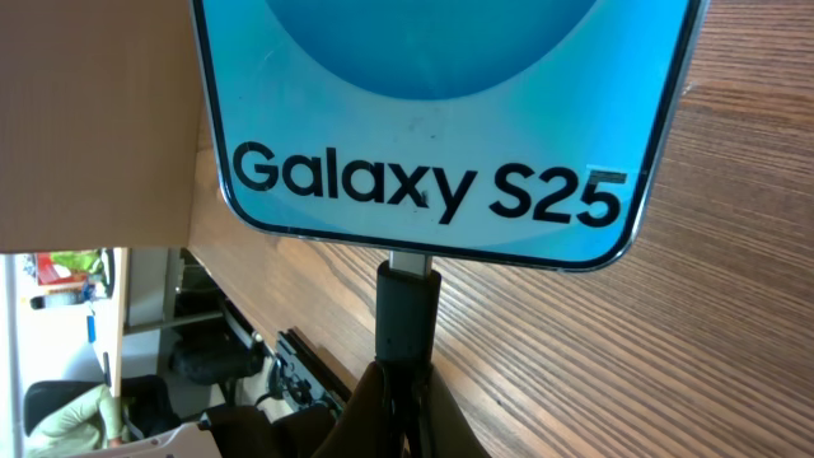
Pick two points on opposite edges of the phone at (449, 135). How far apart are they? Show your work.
Real span: about 7.1 cm
Opposite edges: (214, 135), (667, 135)
Span in pixels = 667 - 214 = 453 px
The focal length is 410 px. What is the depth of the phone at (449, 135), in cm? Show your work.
Depth = focal length * real span / span in pixels = 410 * 7.1 / 453 = 6.4 cm
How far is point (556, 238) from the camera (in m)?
0.067
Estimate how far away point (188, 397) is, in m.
2.274
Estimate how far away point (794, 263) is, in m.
0.200
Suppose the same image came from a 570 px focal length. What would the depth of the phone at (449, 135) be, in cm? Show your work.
Depth = focal length * real span / span in pixels = 570 * 7.1 / 453 = 8.9 cm
